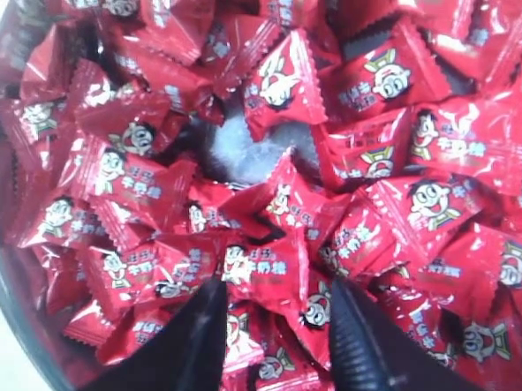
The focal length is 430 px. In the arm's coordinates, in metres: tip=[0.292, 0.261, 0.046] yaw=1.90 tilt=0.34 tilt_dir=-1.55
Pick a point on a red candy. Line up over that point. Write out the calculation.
Red candy: at (281, 93)
Where the gripper would land: (303, 272)
Gap right in the image ≈ -0.013 m
Gap up in the image ≈ 0.056 m
Image right, in the arm's axes = (cos(yaw), sin(yaw)) = (cos(1.90), sin(1.90)) = (-0.323, 0.946)
Image up, in the arm's axes = (-sin(yaw), cos(yaw)) = (-0.946, -0.323)
Move = gap right · image right + gap up · image up = -0.013 · (-0.323, 0.946) + 0.056 · (-0.946, -0.323) = (-0.049, -0.030) m
Goal = tip + move = (0.292, 0.261) + (-0.049, -0.030) = (0.243, 0.231) m
Length of the move = √((-0.049)² + (-0.030)²) = 0.057 m
Lined up to begin with (within 0.02 m)? 0.057 ≥ 0.02, so no
